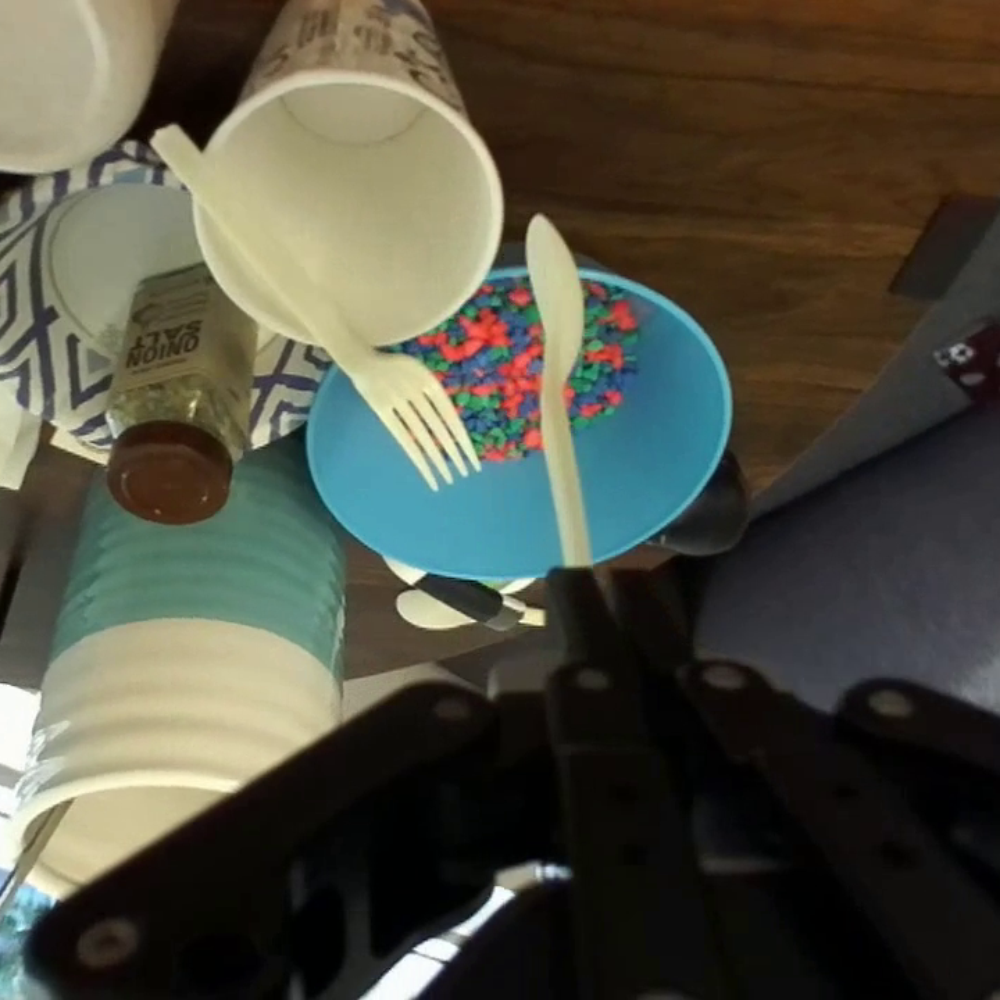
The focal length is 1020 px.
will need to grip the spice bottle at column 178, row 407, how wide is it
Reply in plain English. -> Close to 5.2cm.
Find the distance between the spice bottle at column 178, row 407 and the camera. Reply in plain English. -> Approximately 38.3cm.
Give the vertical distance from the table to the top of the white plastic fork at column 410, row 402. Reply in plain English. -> Its top is 12.1cm up.
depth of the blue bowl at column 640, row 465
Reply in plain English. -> I'd estimate 47.6cm.
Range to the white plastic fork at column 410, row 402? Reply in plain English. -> I'd say 34.7cm.
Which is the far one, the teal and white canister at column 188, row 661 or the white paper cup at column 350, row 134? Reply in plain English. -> The teal and white canister, I'd say.
